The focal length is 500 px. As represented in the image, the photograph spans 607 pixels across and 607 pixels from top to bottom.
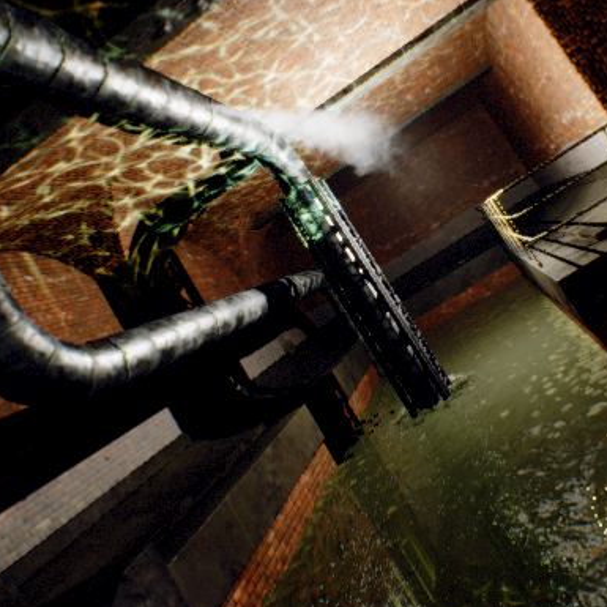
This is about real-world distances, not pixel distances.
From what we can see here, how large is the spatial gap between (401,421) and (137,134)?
381 inches

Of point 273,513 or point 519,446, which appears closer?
point 273,513

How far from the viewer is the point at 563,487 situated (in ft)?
38.0

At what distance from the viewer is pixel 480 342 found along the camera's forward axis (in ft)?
52.9

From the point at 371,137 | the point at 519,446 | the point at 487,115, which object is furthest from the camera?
the point at 487,115

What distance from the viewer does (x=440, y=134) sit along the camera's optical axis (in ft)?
57.1

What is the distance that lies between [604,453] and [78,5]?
1241 cm

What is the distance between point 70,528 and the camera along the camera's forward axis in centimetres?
744

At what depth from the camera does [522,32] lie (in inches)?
331

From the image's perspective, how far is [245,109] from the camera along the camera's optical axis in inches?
318

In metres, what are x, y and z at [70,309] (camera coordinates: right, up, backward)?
(-3.93, 0.00, -9.34)

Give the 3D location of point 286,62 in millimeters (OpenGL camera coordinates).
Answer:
(-263, 3728, -7356)

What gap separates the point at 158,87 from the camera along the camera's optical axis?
17.6 feet

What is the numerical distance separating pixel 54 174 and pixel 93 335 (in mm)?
3327

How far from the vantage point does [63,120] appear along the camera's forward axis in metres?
5.26

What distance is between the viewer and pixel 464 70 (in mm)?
12032

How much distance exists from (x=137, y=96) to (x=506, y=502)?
852cm

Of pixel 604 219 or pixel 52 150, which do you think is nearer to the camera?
pixel 52 150

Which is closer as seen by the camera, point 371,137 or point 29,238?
point 29,238

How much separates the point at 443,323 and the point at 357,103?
27.3 ft

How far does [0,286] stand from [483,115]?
16436mm

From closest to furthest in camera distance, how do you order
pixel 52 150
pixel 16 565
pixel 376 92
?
1. pixel 52 150
2. pixel 16 565
3. pixel 376 92

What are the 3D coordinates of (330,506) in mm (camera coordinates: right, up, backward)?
(490, -3097, -8541)
